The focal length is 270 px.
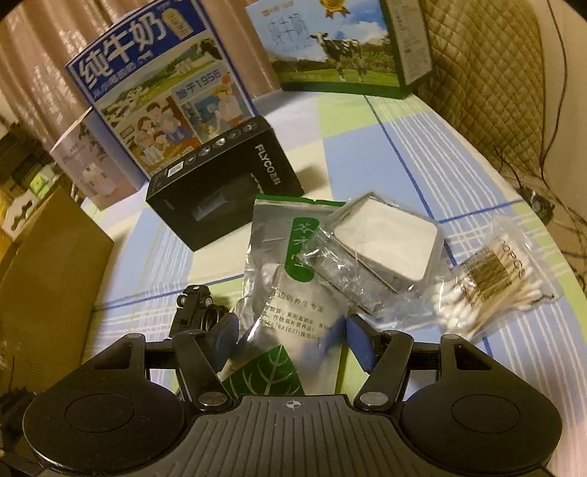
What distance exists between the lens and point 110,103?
30.9cm

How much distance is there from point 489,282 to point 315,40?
41.1cm

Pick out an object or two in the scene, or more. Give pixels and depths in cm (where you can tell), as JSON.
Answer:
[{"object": "silver foil pouch", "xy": [289, 293], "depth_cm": 13.1}, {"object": "clear-wrapped white packet", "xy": [381, 250]}]

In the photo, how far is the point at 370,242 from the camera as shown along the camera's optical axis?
0.153m

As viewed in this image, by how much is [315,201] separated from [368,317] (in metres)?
0.079

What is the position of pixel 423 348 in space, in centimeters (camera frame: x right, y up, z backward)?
(4.6, -3.3, -8.5)

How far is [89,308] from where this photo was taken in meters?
0.281

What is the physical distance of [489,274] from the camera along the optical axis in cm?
12.6

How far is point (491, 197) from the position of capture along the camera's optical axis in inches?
7.25

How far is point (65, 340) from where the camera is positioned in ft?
0.741

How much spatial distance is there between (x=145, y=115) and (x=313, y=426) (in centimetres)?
46.0

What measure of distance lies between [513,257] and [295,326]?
13.5 cm

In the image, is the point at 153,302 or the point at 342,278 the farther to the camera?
the point at 153,302

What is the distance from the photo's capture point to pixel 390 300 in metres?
0.142

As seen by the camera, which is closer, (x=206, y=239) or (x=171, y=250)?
(x=206, y=239)

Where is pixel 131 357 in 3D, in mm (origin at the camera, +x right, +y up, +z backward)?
(-48, -31, -68)

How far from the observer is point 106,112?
316 millimetres

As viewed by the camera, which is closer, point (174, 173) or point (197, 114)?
point (174, 173)
